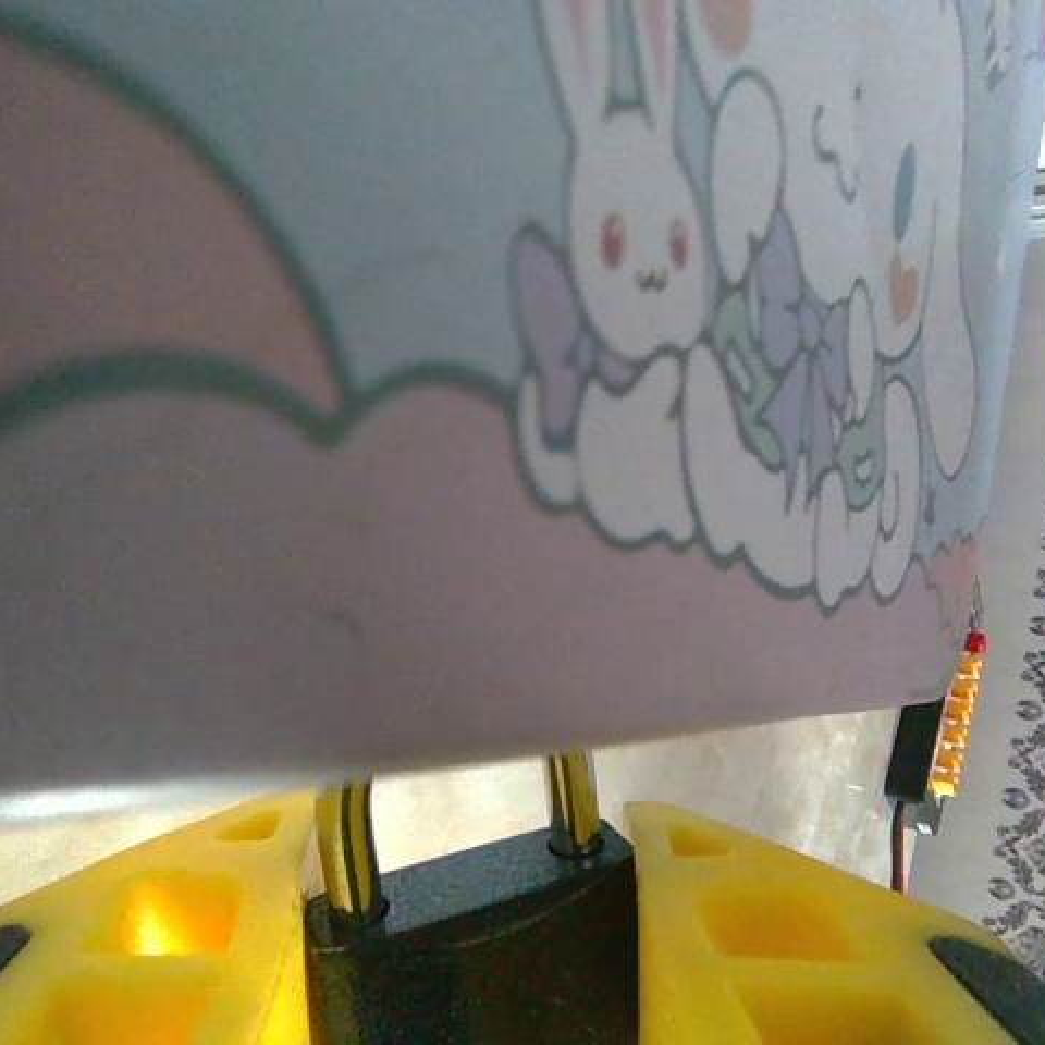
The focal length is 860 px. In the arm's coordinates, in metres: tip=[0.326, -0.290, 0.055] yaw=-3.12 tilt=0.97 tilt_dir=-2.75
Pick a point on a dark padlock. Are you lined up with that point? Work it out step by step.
Dark padlock: at (462, 937)
Going straight down, the gripper lands at: (476, 842)
Error right in the image ≈ -0.019 m
Error up in the image ≈ 0.003 m
Image right, in the arm's axes = (cos(yaw), sin(yaw)) = (cos(-3.12), sin(-3.12)) = (-1.000, -0.022)
Image up, in the arm's axes = (-sin(yaw), cos(yaw)) = (0.022, -1.000)
Move = error right × image right + error up × image up = -0.019 × (-1.000, -0.022) + 0.003 × (0.022, -1.000) = (0.019, -0.003) m
New position = tip + move = (0.326, -0.290) + (0.019, -0.003) = (0.345, -0.293) m
Length of the move = √(0.019² + (-0.003)²) = 0.019 m
Lined up (within 0.02 m)? 0.019 < 0.02, so yes
